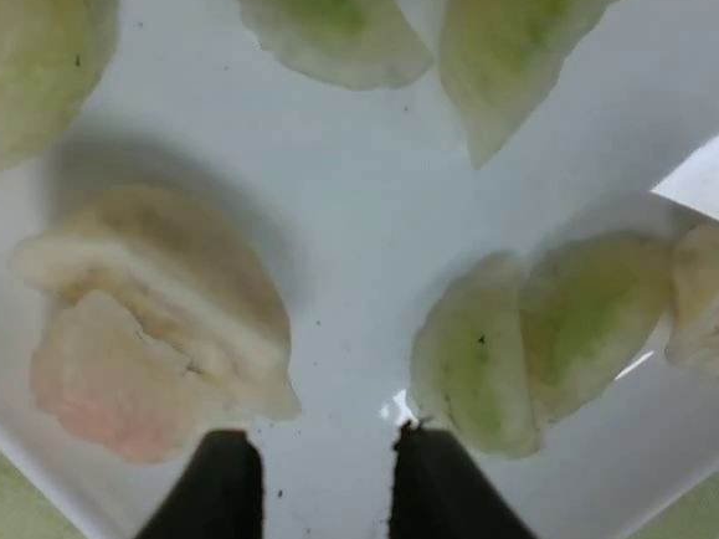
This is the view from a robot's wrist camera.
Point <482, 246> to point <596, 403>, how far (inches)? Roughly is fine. around 2 in
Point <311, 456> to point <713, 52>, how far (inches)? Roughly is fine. around 5 in
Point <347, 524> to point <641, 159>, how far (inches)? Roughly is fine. around 4 in
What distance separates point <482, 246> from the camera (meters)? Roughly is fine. around 0.24 m
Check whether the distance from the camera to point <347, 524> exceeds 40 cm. nope
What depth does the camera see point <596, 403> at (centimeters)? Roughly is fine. around 25 cm
